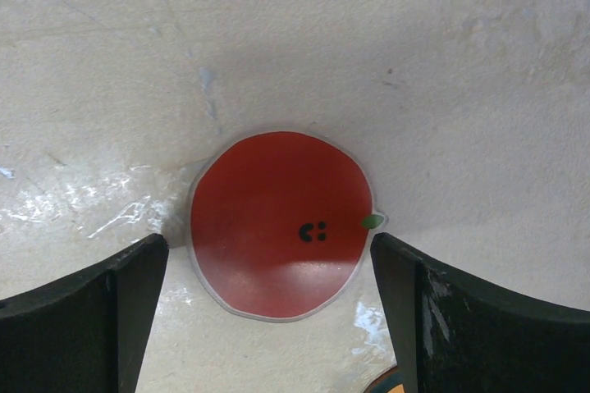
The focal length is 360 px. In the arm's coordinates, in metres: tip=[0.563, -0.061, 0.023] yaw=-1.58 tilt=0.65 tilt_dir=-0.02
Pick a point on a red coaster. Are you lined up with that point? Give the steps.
Red coaster: pixel (281, 198)
Spot straight below the gripper: (268, 237)
Gap right in the image ≈ 0.006 m
Gap up in the image ≈ 0.017 m
Image right, in the arm's axes = (cos(yaw), sin(yaw)) = (cos(-1.58), sin(-1.58)) = (-0.009, -1.000)
Image up, in the arm's axes = (-sin(yaw), cos(yaw)) = (1.000, -0.009)
Move = gap right * image right + gap up * image up = 0.006 * (-0.009, -1.000) + 0.017 * (1.000, -0.009) = (0.017, -0.006) m
New position = tip + move = (0.563, -0.061) + (0.017, -0.006) = (0.580, -0.067) m
Length of the move = sqrt(0.017^2 + (-0.006)^2) = 0.018 m
Lined up (within 0.02 m)? 0.018 < 0.02, so yes
